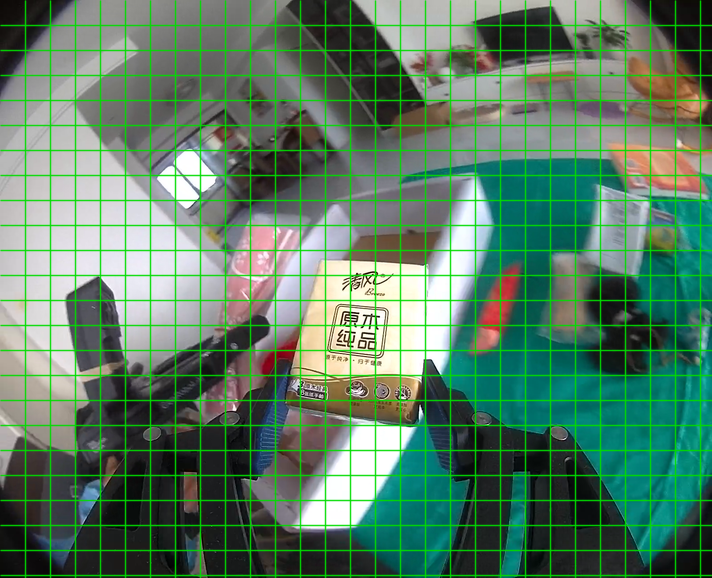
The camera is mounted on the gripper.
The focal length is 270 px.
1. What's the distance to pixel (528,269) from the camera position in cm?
32
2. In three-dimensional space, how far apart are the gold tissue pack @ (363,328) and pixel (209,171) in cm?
552
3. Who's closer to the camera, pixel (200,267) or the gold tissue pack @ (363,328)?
gold tissue pack @ (363,328)
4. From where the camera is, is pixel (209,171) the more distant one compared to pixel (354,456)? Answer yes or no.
Yes
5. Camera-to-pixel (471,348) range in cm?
30
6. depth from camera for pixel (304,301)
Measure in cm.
54
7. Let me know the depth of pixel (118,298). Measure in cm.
135
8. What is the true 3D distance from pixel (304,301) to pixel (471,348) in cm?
34
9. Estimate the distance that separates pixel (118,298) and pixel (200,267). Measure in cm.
67
